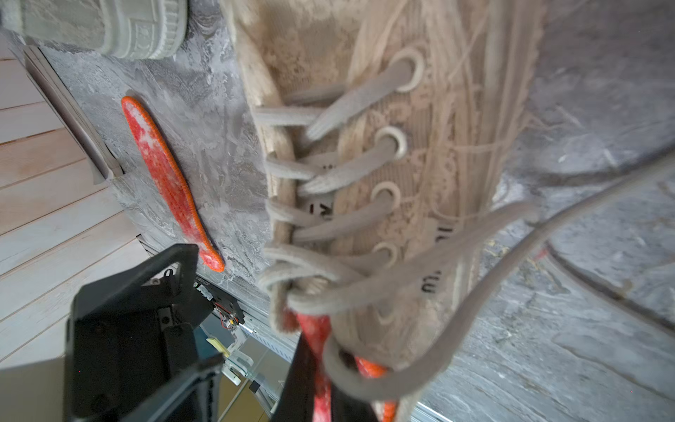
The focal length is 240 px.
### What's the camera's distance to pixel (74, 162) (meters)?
The camera is 0.51 m from pixel (74, 162).

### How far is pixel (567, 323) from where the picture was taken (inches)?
5 in from the camera.

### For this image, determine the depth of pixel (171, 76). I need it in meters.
Depth: 0.20 m.

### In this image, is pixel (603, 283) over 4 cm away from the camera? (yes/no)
yes

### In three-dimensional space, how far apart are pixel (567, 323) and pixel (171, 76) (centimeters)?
It's about 31 cm.

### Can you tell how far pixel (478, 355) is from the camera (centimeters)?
Close to 17 cm.

